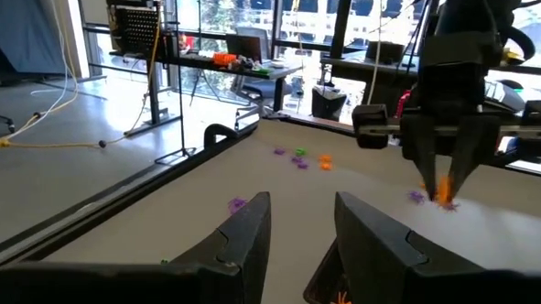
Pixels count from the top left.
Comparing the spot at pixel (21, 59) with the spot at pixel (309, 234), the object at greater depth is the spot at pixel (21, 59).
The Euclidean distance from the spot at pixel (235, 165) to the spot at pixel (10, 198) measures 1.97 m.
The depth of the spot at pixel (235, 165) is 0.59 m.
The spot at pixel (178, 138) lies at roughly 2.84 m from the camera.
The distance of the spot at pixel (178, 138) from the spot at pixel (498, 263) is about 2.73 m.
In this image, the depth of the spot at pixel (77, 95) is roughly 3.79 m.
